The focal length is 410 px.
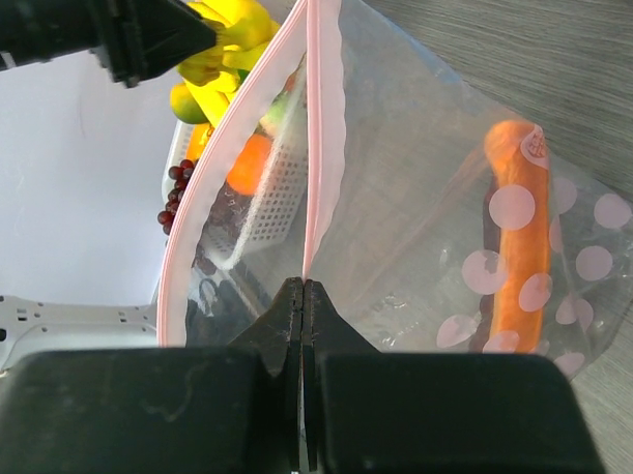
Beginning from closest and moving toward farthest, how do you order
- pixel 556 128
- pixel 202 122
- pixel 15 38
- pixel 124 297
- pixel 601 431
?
pixel 15 38 < pixel 601 431 < pixel 556 128 < pixel 202 122 < pixel 124 297

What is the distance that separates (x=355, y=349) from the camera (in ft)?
0.271

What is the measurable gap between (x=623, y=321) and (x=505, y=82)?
23.2cm

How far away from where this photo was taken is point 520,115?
1.216 ft

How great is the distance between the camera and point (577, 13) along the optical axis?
0.345m

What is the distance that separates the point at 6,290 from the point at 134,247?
221 millimetres

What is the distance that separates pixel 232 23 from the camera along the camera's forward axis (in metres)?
0.414

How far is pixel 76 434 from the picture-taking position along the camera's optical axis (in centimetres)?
3.1

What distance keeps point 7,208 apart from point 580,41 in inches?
30.70

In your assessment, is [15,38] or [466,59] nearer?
[15,38]

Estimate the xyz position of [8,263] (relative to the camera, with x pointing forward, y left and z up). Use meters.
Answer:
(0.678, 0.524, -0.045)

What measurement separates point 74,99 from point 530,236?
661 millimetres

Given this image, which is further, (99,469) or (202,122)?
(202,122)

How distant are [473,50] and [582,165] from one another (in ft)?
0.528

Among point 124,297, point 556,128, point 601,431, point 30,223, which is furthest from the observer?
point 124,297

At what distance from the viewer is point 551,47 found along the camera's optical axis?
1.174ft

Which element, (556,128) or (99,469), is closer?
(99,469)

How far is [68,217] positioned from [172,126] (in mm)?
240

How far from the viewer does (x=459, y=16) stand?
0.422 metres

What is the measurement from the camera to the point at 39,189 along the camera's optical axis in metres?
0.646

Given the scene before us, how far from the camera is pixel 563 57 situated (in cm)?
35.1

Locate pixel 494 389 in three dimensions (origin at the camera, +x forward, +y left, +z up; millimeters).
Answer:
(33, -15, -13)

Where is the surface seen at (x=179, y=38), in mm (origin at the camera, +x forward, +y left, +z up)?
(324, 110, 160)
